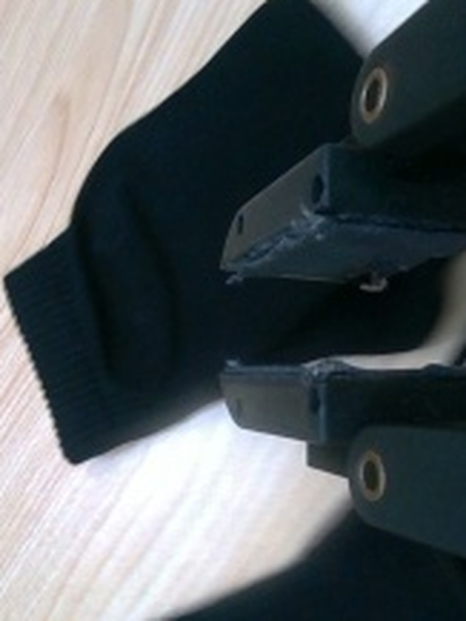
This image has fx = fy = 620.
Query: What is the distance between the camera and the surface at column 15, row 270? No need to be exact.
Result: ~9 inches
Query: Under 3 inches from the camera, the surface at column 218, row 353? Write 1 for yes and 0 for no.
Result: 0
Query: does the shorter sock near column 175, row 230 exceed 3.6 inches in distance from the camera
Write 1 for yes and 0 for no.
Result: 1
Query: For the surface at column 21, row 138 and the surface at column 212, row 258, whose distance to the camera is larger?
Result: The surface at column 21, row 138
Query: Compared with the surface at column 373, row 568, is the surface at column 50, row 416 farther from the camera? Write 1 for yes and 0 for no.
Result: 1
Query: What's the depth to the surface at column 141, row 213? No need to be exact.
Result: ~8 inches
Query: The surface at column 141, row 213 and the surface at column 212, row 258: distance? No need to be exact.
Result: ~1 inch
